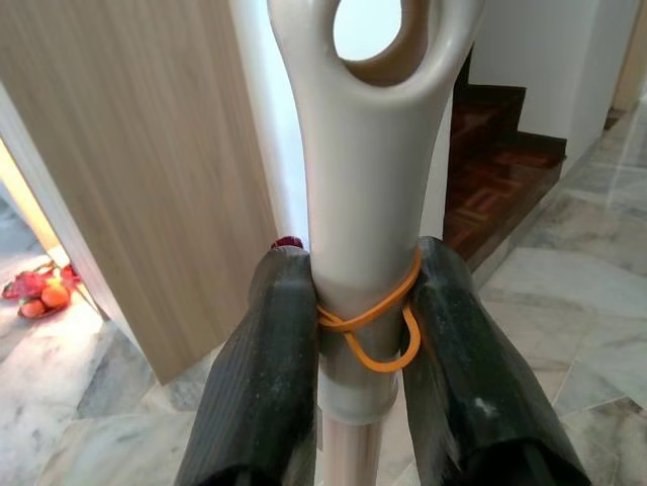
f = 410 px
The depth at the spot at (109, 447) is 92.7 centimetres.
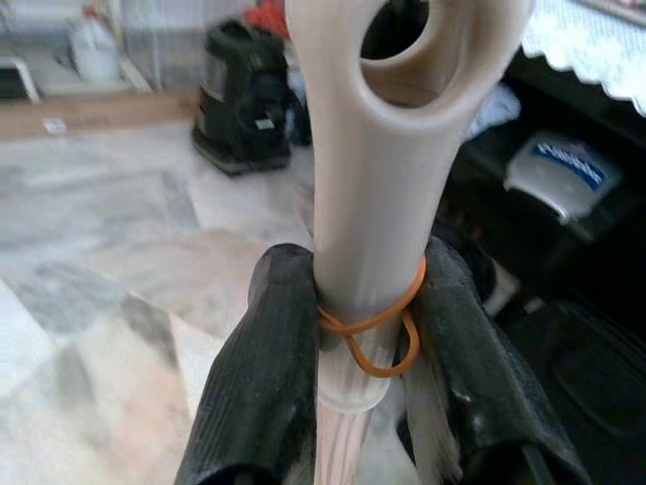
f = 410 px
The depth at the cream broom handle located at (375, 202) is 6.3 centimetres.
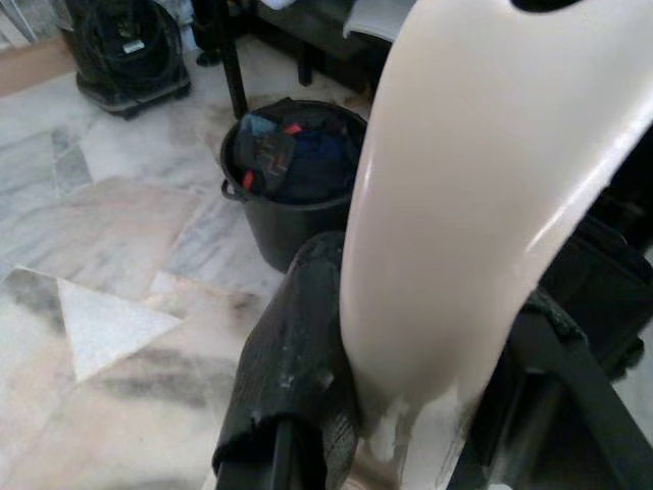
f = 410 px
The depth at the wide cream dustpan handle located at (464, 184) is 7.2 centimetres.
